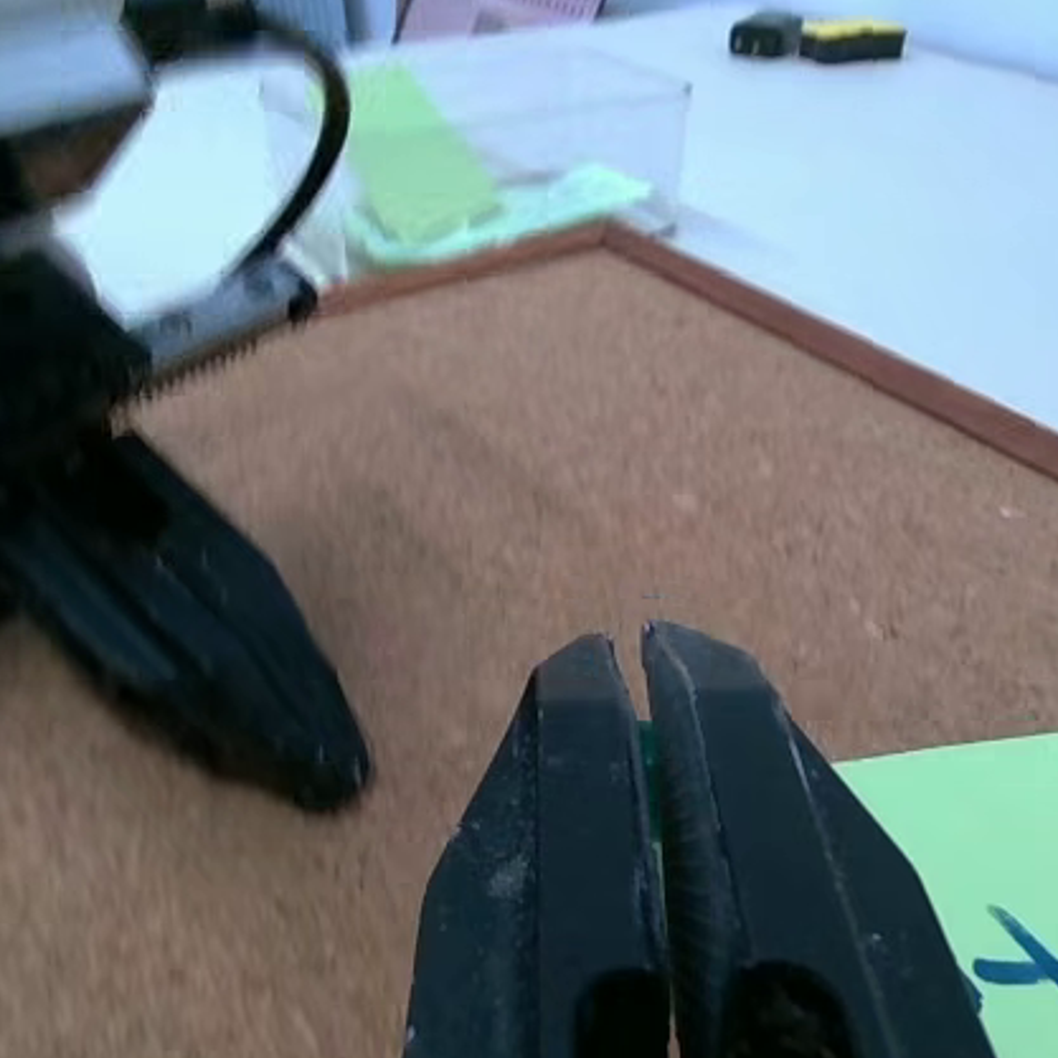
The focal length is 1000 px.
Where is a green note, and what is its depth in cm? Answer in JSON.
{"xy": [427, 183], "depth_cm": 34.5}
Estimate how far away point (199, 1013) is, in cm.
13.2
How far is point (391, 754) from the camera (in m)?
0.168
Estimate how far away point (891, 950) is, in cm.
6.1
